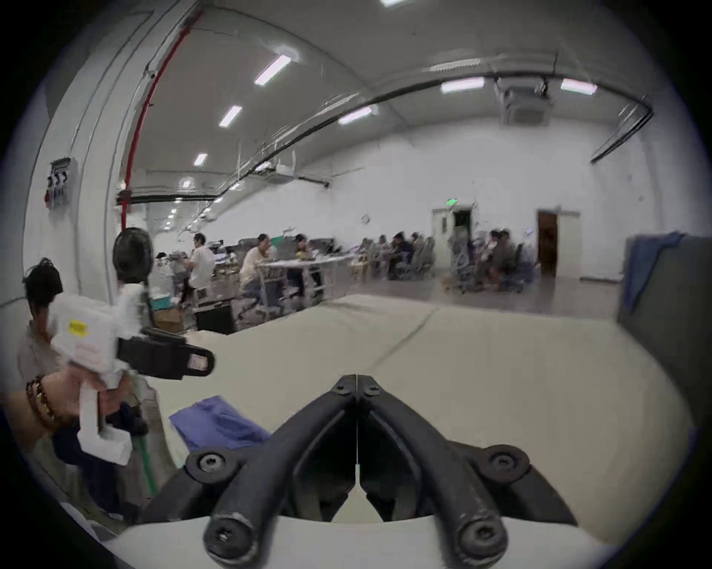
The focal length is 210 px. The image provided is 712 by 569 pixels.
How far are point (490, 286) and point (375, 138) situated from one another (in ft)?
23.33

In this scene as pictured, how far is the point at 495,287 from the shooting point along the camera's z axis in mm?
3561

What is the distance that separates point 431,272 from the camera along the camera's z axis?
5.99 m

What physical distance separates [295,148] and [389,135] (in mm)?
3886

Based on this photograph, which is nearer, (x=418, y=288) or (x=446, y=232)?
(x=418, y=288)

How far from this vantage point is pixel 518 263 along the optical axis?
323.8cm

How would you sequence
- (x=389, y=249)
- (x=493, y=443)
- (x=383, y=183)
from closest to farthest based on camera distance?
(x=493, y=443)
(x=389, y=249)
(x=383, y=183)

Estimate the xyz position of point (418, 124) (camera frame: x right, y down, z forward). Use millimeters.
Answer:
(2270, -5773, 5951)

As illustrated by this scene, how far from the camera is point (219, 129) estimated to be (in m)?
4.80

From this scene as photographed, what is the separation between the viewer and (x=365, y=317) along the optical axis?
112.3cm

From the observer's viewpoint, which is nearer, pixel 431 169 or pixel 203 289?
pixel 203 289

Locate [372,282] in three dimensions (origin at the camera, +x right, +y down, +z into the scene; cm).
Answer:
(40.0, -5.4, 505.2)

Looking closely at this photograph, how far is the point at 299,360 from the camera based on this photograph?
0.70 metres

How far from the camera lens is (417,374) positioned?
587mm

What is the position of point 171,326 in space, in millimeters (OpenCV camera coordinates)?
(-2235, 512, 1879)

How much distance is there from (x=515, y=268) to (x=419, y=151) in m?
5.46

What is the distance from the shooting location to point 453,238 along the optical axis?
350.2 centimetres

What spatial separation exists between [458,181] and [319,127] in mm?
4634

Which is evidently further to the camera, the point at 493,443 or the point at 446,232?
the point at 446,232

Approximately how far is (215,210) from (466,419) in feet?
37.72

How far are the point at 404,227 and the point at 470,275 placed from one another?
410.4cm

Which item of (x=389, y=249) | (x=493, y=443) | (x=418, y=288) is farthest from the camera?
(x=389, y=249)

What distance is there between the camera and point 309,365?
0.67 m
